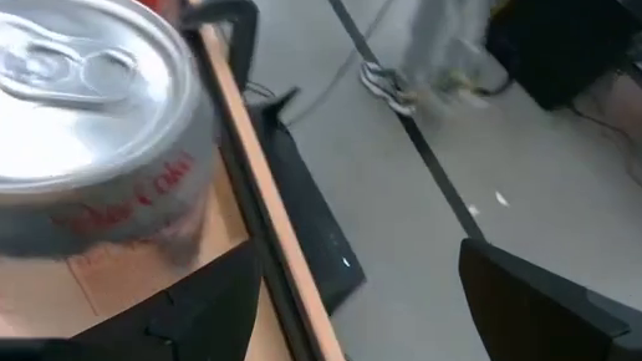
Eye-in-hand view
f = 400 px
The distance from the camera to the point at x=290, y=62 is 1.700 m.
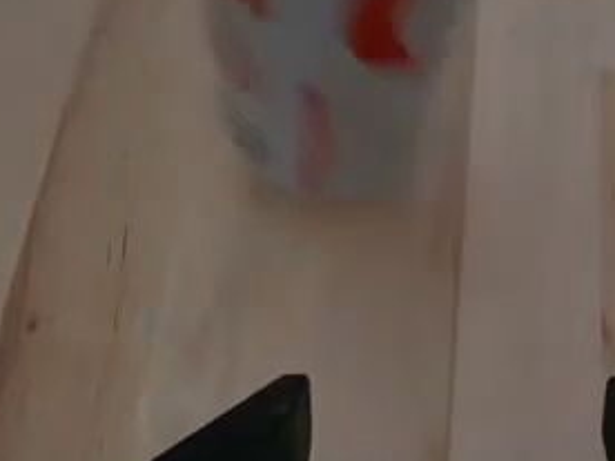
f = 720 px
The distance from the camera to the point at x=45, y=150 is 0.252 m.
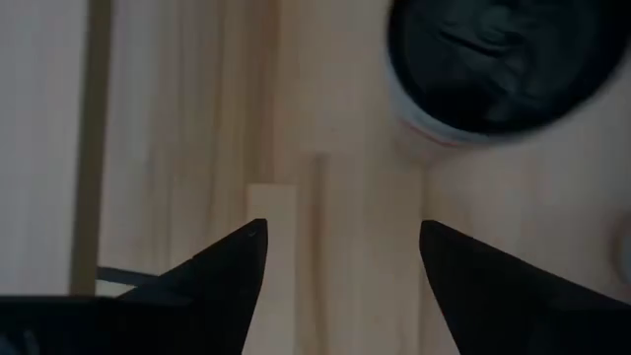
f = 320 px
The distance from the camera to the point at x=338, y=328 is 0.237 m.
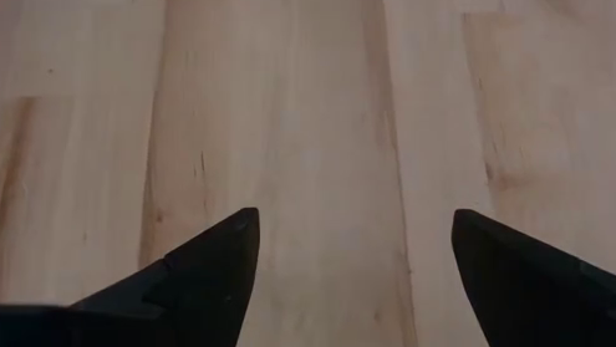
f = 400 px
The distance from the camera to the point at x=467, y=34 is 0.235 m.
